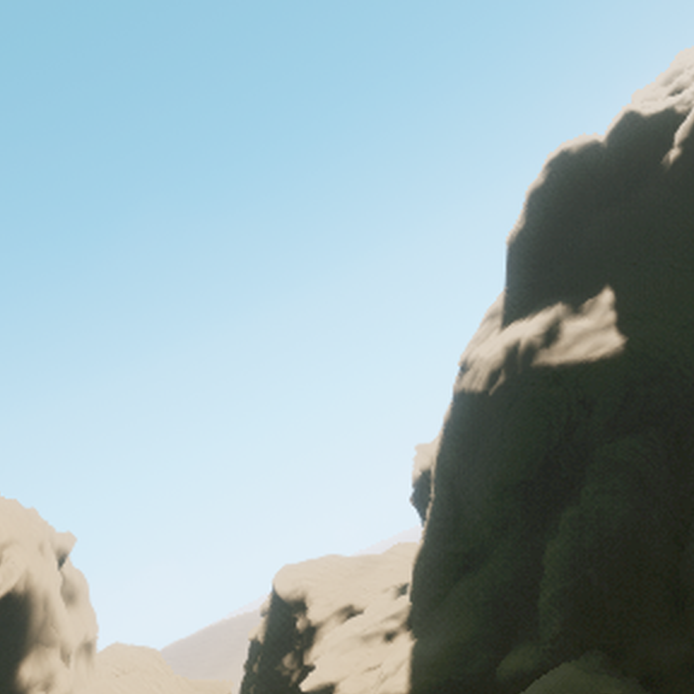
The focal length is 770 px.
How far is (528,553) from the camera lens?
46.0 m

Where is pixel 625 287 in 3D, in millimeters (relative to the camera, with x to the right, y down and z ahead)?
(17564, -3475, 47763)

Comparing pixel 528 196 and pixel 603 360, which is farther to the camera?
pixel 528 196

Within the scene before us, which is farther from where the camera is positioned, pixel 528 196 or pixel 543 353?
pixel 528 196

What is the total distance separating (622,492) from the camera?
40.2 meters

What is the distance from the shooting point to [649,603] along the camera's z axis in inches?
1467

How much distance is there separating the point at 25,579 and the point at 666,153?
202ft

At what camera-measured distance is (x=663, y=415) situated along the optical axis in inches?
1696

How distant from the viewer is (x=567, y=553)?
134 feet

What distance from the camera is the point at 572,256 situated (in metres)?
52.9

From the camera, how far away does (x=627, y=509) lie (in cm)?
3912

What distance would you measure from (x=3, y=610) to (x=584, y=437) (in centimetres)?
5050

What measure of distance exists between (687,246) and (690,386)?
1042 cm

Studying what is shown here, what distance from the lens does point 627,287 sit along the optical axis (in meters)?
47.7

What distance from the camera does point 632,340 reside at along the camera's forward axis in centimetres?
4414

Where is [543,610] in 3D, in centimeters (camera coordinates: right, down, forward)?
(1107, 1484, 4092)

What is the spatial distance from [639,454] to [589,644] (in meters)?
10.8

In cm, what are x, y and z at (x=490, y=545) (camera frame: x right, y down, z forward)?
(995, 1376, 5089)

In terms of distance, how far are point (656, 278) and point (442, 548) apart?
2388cm

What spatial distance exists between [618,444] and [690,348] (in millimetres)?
7050
